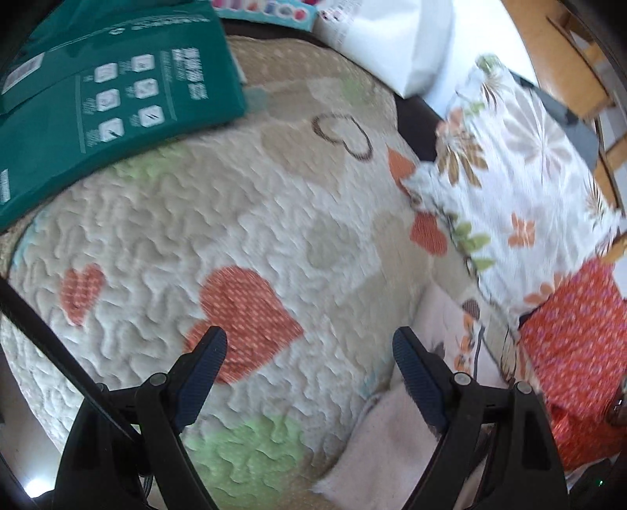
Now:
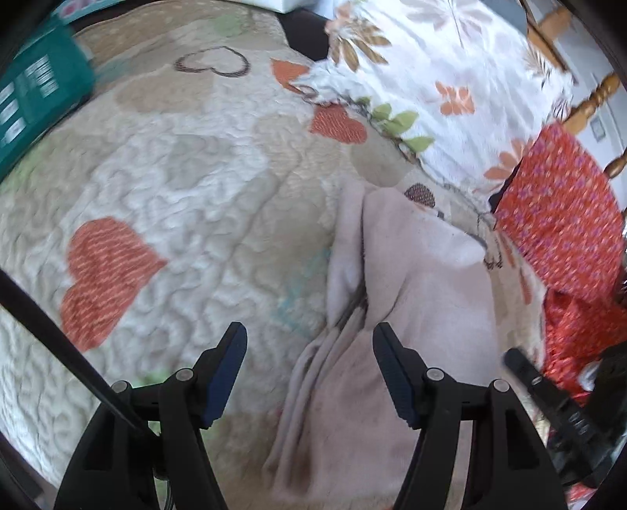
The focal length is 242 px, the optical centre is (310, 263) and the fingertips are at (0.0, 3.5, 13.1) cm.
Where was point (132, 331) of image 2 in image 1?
[265, 380]
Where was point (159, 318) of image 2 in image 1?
[288, 375]
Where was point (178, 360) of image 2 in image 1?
[289, 407]
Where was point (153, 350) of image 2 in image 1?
[275, 397]
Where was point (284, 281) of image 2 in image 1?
[372, 364]
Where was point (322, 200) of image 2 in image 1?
[407, 304]
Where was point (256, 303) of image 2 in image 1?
[352, 376]
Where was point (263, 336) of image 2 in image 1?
[350, 400]
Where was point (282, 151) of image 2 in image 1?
[390, 253]
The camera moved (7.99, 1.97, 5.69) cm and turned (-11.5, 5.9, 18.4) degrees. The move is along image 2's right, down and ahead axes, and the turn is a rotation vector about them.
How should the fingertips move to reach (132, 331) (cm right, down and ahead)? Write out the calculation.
Match in image 1: (265, 380)
Lens distortion: too large to triangulate
Depth by eye ~ 11.4 cm
Right of the camera ~ -10.9 cm
Down from the camera ~ 4.2 cm
From the fingertips = (right, down, depth) - fingertips = (-10.9, 4.2, 11.4) - (0.0, 3.5, 13.1) = (-10.9, 0.7, -1.7) cm
Would the fingertips close on that exact spot? no
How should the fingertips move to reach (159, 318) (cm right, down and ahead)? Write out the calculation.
Match in image 1: (288, 375)
Lens distortion: too large to triangulate
Depth by eye ~ 12.6 cm
Right of the camera ~ -9.4 cm
Down from the camera ~ 3.4 cm
From the fingertips = (right, down, depth) - fingertips = (-9.4, 3.4, 12.6) - (0.0, 3.5, 13.1) = (-9.4, -0.1, -0.5) cm
Would the fingertips close on that exact spot? no
